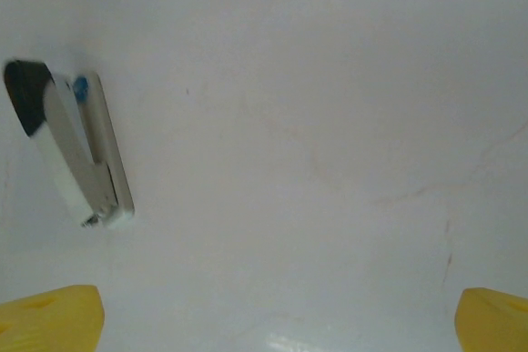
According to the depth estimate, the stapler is 27.1 centimetres from the camera.
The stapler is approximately 5.7 centimetres in width.
